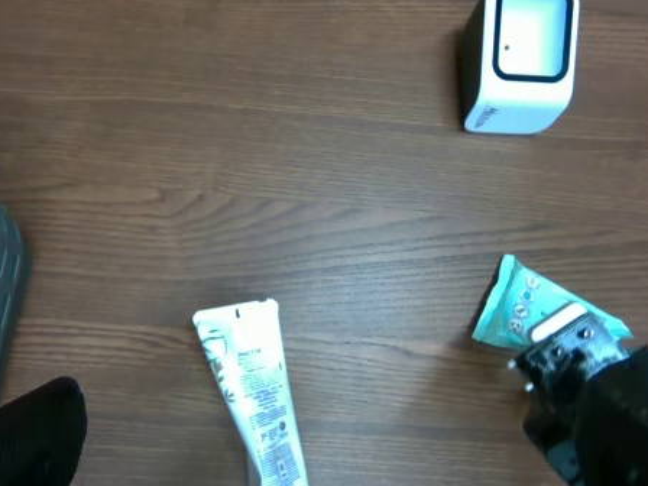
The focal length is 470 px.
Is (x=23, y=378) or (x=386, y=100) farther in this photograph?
(x=386, y=100)

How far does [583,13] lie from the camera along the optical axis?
517 millimetres

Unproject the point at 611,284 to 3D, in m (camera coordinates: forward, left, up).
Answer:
(0.456, -0.280, -0.040)

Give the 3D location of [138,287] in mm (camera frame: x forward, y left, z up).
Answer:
(411, 163, -39)

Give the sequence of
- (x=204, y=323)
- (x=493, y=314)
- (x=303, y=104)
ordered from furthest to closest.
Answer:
1. (x=303, y=104)
2. (x=493, y=314)
3. (x=204, y=323)

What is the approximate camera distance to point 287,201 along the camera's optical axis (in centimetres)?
44.0

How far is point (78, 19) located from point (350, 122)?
0.940 feet

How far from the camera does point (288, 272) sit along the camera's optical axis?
1.400ft

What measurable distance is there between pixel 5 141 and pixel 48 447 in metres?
0.440

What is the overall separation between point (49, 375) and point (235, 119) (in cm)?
27.7

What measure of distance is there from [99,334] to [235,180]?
18.0 centimetres

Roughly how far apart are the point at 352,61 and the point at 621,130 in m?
0.294

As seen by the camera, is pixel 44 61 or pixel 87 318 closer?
pixel 87 318

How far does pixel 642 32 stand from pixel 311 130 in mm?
397

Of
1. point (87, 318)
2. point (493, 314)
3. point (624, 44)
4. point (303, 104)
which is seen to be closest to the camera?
point (87, 318)

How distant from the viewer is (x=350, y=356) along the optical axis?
1.368ft

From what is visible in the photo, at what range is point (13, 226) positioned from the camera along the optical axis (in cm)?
36.3

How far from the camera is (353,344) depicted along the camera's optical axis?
1.376ft

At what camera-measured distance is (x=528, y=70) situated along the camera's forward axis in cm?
41.7

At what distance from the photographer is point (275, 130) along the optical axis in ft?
1.488

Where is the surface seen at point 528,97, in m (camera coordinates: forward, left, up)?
(0.419, -0.184, 0.131)

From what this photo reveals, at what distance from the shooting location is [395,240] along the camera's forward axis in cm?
44.3
